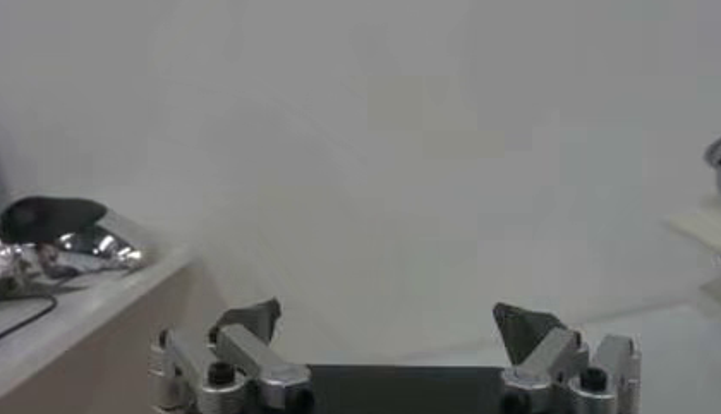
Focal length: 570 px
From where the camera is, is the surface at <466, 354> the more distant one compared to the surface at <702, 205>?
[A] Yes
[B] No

A

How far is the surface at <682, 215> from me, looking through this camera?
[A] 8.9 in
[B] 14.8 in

B

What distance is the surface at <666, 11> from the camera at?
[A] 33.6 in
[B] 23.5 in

B

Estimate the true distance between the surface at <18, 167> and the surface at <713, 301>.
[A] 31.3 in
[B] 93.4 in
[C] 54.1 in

A

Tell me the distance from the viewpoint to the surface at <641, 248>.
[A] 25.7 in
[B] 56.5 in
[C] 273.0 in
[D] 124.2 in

A

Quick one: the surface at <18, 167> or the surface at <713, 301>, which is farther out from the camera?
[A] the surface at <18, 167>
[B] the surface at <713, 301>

A

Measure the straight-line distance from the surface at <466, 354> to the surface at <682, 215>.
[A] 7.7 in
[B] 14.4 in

B

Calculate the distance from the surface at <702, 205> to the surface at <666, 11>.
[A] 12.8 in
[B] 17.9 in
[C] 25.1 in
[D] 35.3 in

A

